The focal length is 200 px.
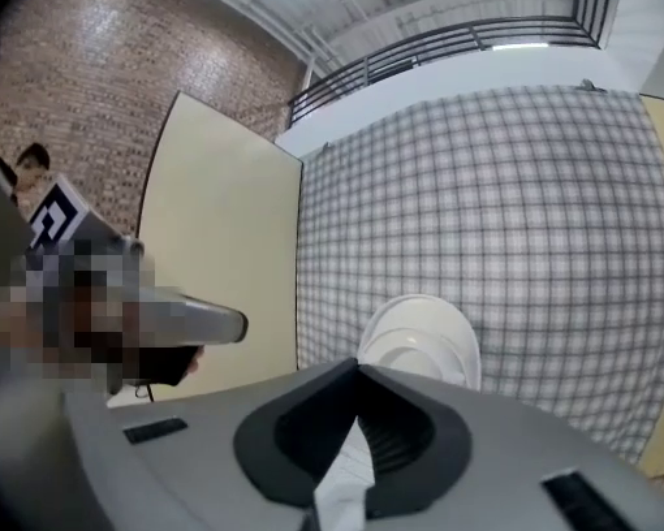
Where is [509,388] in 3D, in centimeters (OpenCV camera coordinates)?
(58.9, 42.3, 43.7)

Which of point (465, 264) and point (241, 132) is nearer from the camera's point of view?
point (465, 264)

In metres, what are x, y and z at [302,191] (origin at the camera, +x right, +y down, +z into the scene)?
(-0.204, -0.497, 1.287)

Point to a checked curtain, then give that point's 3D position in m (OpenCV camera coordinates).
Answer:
(512, 223), at (0.576, -0.141, 0.473)

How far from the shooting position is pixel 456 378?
1.199 ft

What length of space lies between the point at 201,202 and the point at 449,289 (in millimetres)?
1093

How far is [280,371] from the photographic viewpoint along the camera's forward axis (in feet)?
3.79

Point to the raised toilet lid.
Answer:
(421, 341)

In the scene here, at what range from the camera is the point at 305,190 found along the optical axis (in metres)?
1.26

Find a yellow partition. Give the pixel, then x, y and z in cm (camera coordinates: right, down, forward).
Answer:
(218, 236), at (-54.9, -14.0, 88.6)

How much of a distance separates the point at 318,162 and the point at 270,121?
2308 mm

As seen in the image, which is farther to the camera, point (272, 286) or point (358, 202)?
point (272, 286)

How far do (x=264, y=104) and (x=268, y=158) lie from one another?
2421 millimetres

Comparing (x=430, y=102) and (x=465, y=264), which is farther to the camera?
(x=430, y=102)

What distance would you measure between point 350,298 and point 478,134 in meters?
0.88

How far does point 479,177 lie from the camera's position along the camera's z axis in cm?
53.7

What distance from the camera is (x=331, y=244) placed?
1044mm

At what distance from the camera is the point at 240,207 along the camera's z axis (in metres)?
0.97

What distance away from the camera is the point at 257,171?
1021 millimetres

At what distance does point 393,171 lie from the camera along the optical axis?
30.20 inches
